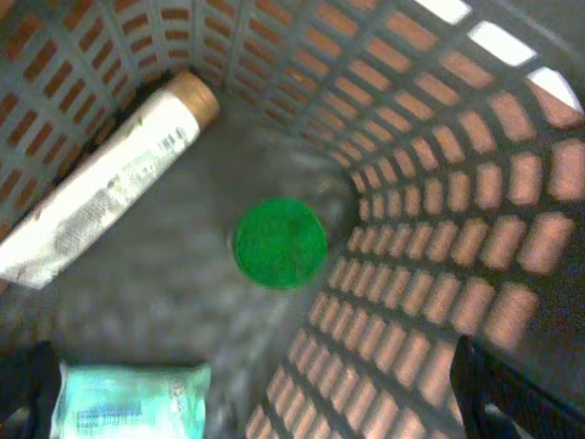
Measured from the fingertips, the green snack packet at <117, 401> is 272 millimeters away.
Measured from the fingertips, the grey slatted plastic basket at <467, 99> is 190 millimeters away.
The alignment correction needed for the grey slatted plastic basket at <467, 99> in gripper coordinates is 113 millimeters right and 38 millimeters up.
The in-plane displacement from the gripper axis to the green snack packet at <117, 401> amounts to 113 millimeters left and 198 millimeters down.
